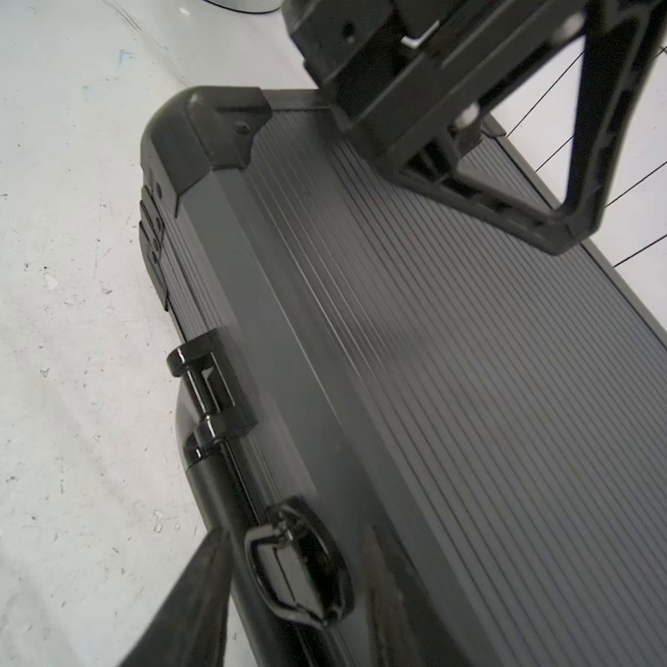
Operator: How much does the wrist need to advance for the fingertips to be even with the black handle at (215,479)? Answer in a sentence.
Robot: Counting only the direction the gripper points, the black handle at (215,479) is ahead of the jaw tips by 0.048 m.
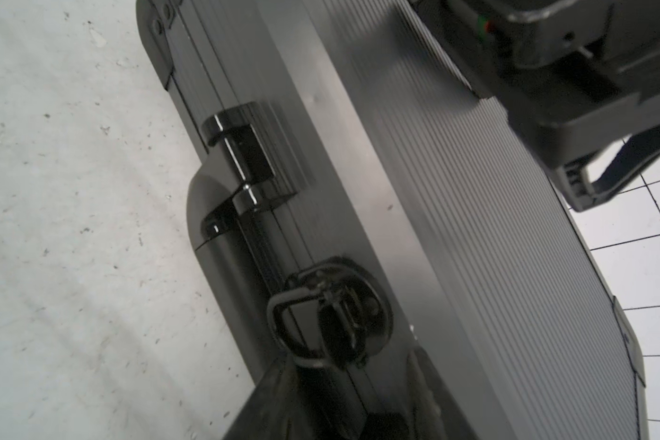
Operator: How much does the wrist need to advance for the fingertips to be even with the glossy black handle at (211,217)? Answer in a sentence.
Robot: Counting only the direction the gripper points, the glossy black handle at (211,217) is ahead of the jaw tips by 0.050 m.
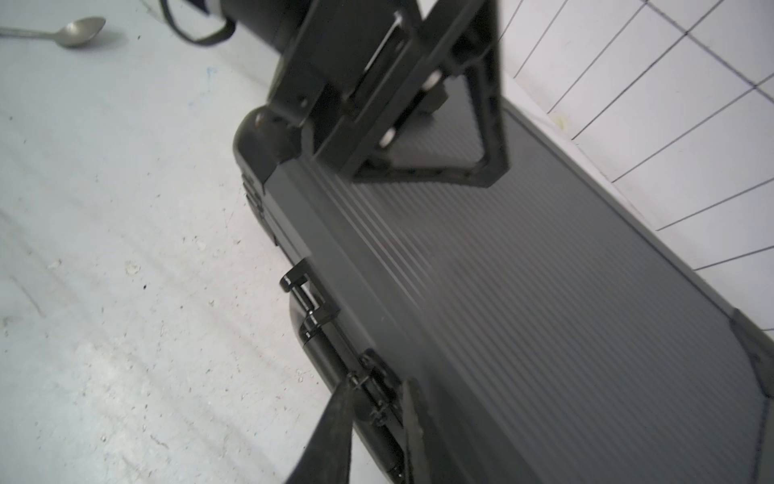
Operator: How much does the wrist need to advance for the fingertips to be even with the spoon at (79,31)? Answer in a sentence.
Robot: Counting only the direction the gripper points, the spoon at (79,31) is ahead of the jaw tips by 0.269 m.
